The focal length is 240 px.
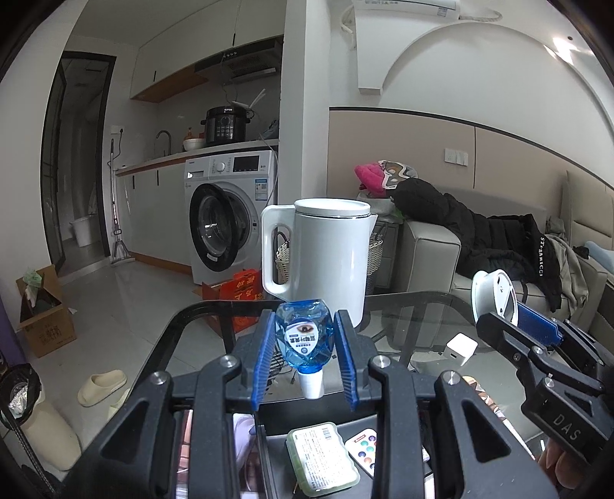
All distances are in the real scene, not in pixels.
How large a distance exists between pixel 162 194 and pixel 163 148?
0.891 meters

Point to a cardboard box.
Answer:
[44,311]

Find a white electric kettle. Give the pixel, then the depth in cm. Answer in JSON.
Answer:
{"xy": [319, 261], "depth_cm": 37.8}

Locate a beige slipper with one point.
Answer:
(102, 386)

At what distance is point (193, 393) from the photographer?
6.4cm

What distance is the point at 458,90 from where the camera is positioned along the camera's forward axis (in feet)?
3.546

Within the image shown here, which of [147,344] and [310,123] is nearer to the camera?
[147,344]

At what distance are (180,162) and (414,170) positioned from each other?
1.503 metres

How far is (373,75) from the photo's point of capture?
47.57 inches

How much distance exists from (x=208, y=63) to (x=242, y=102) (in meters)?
0.465

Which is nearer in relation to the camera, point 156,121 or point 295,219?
point 295,219

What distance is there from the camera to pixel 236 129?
126.2cm

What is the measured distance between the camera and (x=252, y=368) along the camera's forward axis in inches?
2.98

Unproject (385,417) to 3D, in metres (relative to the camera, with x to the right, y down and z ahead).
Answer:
(0.023, 0.047, 0.054)

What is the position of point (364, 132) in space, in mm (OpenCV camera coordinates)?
(399, -825, 1401)

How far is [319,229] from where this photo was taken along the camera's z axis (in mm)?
359

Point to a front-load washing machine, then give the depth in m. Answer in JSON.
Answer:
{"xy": [230, 215], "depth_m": 1.035}

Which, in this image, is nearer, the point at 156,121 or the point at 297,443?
the point at 297,443

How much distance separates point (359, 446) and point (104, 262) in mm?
2483

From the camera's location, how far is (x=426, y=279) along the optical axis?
79.5 centimetres

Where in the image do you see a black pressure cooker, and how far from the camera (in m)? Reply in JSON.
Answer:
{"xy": [226, 125], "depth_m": 1.205}

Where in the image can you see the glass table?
[415,307]

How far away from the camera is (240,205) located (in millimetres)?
1182
